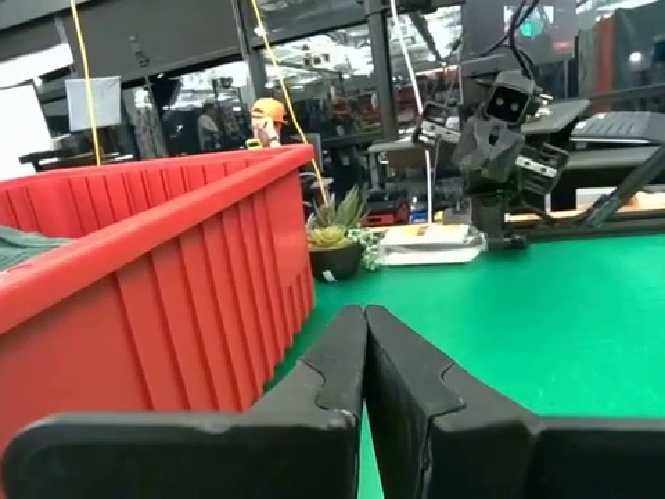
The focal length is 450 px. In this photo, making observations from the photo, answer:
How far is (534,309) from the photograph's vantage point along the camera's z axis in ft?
1.602

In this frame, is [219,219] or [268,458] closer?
[268,458]

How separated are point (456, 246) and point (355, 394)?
24.38 inches

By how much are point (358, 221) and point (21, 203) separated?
471 mm

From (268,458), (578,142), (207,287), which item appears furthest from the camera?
(578,142)

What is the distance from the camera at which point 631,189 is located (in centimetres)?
65.4

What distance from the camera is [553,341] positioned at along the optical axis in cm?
42.5

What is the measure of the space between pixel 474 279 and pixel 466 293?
44mm

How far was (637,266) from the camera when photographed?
54.4 centimetres

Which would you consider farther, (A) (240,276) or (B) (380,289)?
(B) (380,289)

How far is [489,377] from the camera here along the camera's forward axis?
15.40 inches

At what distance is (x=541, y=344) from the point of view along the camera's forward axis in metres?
0.424

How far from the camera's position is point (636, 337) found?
0.408m

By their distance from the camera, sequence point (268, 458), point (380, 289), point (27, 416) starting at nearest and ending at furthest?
point (268, 458) → point (27, 416) → point (380, 289)

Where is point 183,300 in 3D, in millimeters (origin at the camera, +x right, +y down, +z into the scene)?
(-94, 32, 280)

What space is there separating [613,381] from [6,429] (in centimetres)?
39.7

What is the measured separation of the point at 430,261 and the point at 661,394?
36.0cm

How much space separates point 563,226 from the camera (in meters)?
0.690

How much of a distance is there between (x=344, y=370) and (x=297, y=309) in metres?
0.437

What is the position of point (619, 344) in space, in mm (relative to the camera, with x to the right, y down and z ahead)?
(255, 84, 403)

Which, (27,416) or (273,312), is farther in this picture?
(273,312)

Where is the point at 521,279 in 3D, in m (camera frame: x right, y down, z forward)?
(0.236, 0.037, 0.566)

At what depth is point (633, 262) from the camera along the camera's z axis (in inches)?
21.84
